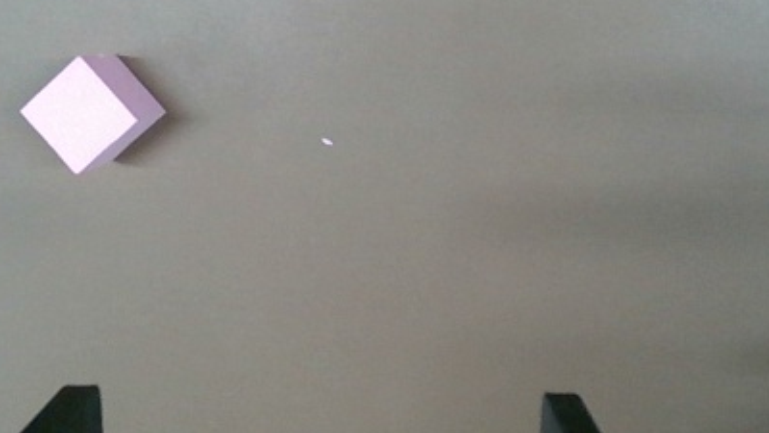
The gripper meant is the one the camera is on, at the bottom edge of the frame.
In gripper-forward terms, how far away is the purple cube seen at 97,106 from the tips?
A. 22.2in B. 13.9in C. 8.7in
B

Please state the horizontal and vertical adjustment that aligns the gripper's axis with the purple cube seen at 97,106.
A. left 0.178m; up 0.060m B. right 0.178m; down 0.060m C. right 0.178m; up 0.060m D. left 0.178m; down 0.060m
A

